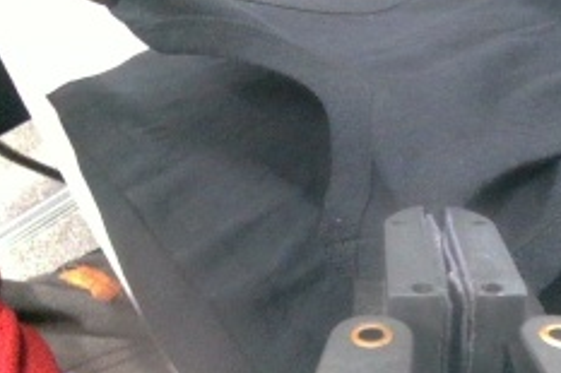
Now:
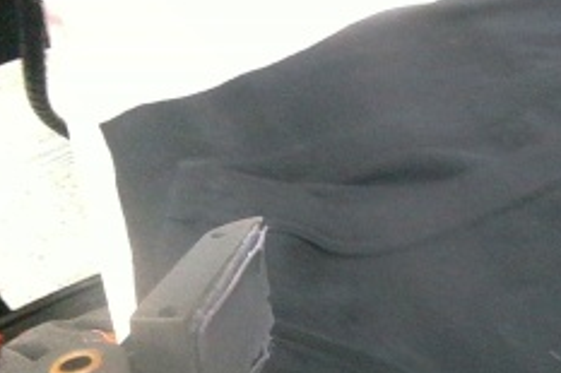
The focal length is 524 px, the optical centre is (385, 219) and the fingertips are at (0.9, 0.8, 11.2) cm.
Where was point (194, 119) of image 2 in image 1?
[111, 89]
